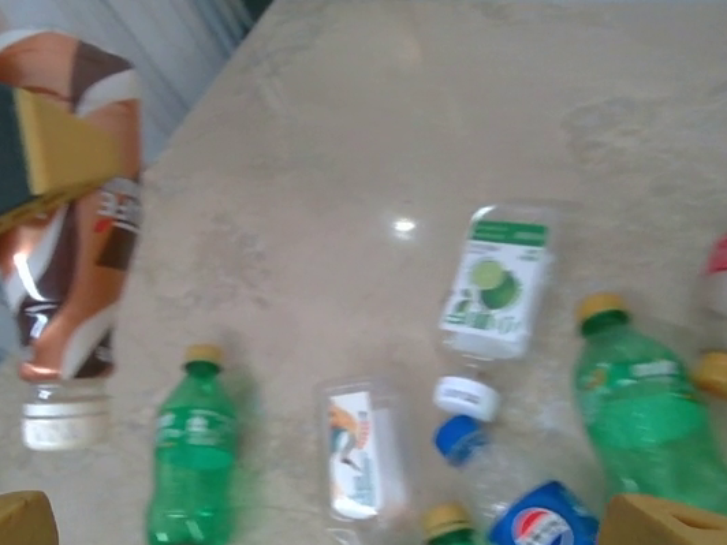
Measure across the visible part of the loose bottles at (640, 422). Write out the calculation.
Physical span ≈ 6.1 cm
Opposite edges: (592, 445), (698, 396)
Span in pixels = sqrt((698 - 592)^2 + (445 - 396)^2) = 117 px
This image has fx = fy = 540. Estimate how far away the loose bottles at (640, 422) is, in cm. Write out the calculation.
Distance from the camera = focal length * physical span / span in pixels = 540 * 6.1 / 117 = 28.2 cm
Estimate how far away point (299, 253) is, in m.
0.51
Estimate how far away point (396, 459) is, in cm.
35.0
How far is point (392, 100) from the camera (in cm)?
55.2
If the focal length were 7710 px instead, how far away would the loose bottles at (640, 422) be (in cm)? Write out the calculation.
Distance from the camera = focal length * physical span / span in pixels = 7710 * 6.1 / 117 = 402.0 cm
